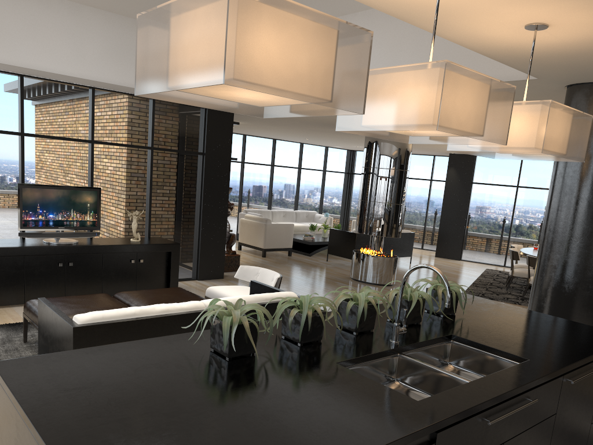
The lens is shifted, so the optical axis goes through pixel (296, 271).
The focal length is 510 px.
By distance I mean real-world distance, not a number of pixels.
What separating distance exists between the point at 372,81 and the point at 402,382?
137 centimetres

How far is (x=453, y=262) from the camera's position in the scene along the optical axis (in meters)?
13.1

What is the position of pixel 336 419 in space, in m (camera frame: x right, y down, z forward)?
(0.13, 0.48, 1.65)

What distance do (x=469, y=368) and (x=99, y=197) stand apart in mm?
5500

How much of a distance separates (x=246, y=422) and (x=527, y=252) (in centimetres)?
946

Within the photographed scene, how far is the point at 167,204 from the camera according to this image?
7.84 m

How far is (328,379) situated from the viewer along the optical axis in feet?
6.49

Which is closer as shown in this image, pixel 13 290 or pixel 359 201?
pixel 13 290

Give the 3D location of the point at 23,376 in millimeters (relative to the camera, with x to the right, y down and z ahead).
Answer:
(-940, 362, 1759)

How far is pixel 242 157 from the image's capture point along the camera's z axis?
43.5 feet

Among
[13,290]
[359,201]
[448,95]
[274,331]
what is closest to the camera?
[448,95]

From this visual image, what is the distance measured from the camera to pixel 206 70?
1365 millimetres

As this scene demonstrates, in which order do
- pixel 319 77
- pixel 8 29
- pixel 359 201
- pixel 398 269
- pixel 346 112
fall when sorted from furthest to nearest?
pixel 398 269 > pixel 359 201 > pixel 8 29 > pixel 346 112 > pixel 319 77

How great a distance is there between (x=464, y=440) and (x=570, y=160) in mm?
1907

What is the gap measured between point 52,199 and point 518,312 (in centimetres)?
547

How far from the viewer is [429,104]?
76.8 inches

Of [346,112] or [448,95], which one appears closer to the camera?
[346,112]

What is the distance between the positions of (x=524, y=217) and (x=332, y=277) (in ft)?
19.8

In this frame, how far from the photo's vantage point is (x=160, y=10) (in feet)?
5.05

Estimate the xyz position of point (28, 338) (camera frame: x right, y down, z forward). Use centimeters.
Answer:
(-265, 66, 506)

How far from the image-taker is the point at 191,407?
1.64 metres

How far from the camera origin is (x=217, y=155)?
813 cm

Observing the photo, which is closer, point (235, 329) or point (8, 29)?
point (235, 329)
